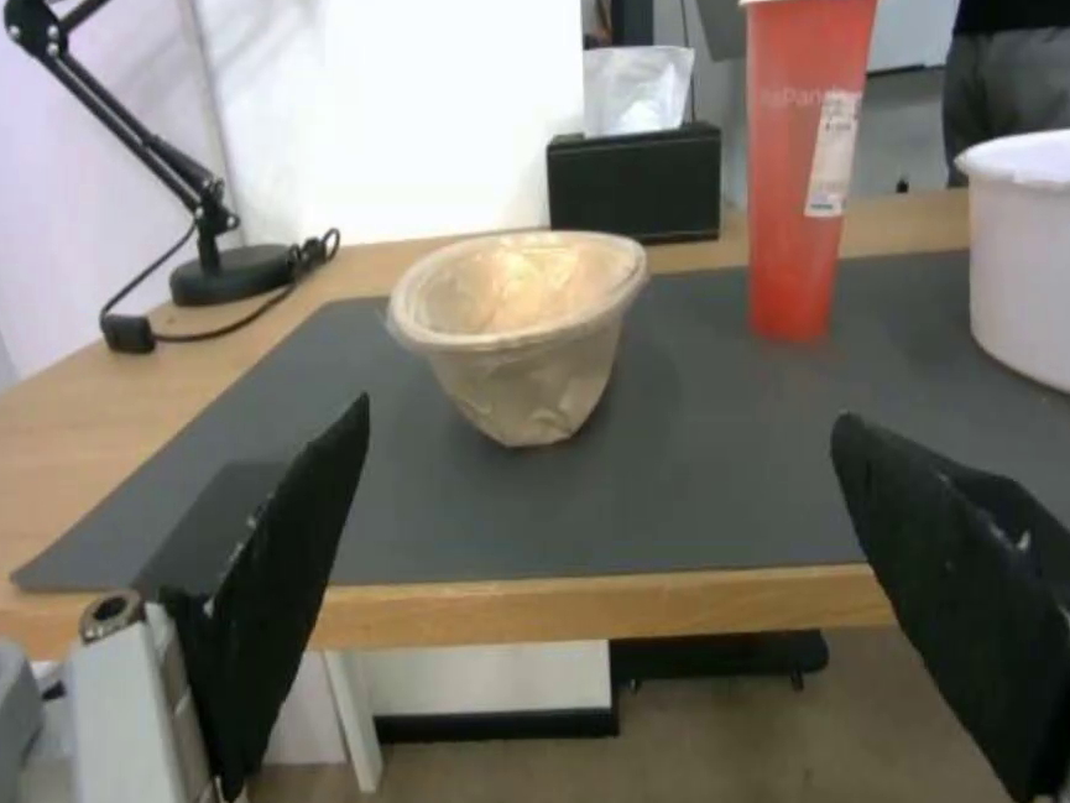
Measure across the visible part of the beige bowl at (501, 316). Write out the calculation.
Physical size ~ 12.8 cm
Edge pixels: (402, 278), (612, 359)
Apparent size = sqrt((612 - 402)**2 + (359 - 278)**2) = 225 px
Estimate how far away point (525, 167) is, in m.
0.847
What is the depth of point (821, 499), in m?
0.284
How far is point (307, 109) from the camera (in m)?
0.842
